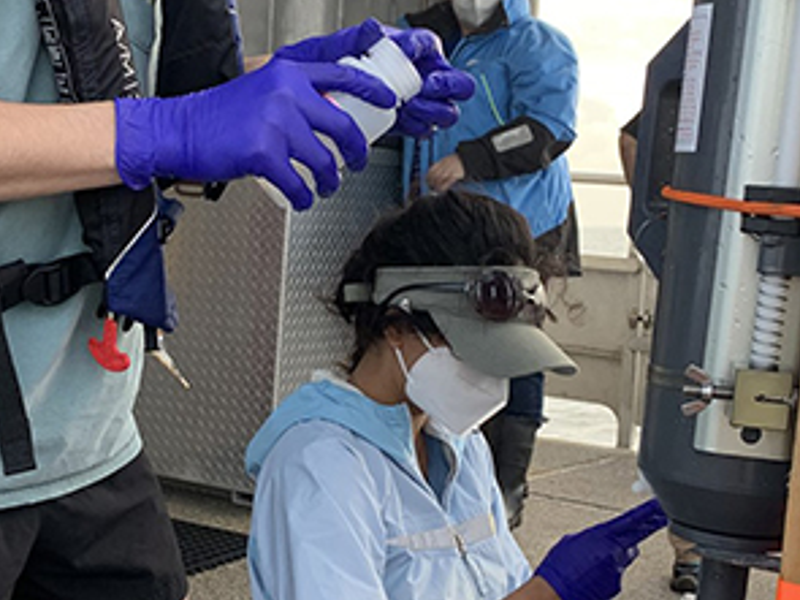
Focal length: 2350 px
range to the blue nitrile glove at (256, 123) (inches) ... 61.6
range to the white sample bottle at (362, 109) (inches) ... 65.0
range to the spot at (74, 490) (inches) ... 70.5
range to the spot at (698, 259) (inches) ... 58.5
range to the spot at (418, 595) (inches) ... 83.6
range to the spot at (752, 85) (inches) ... 56.9
